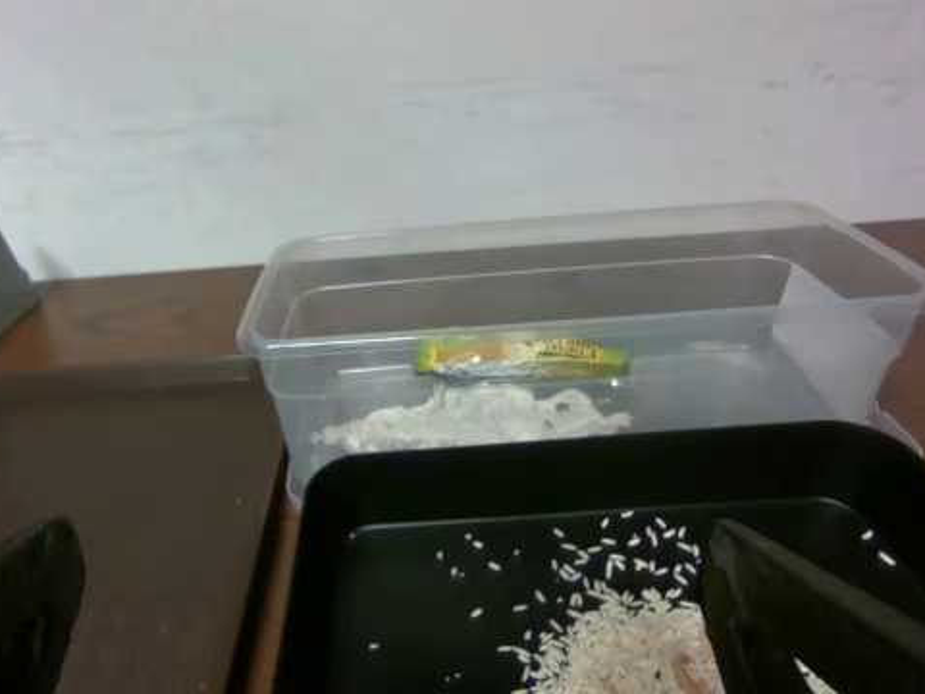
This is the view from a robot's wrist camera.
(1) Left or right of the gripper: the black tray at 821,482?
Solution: Right
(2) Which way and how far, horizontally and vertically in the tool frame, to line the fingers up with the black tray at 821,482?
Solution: 213 millimetres to the right, 116 millimetres down
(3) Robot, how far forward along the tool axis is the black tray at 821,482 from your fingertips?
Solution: About 177 millimetres
